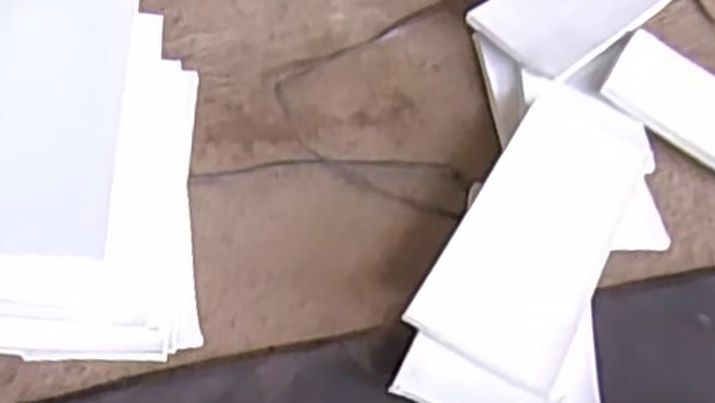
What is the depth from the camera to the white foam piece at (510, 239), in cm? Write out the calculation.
Opposite edges: (600, 102), (459, 354)
Physical size across the line of sight ≈ 24.8 cm
Size in pixels = √((600 - 459)² + (354 - 102)²) = 289 px
Focal length ≈ 920 px
Depth = focal length × physical size / size in pixels = 920 × 24.8 / 289 = 78.9 cm
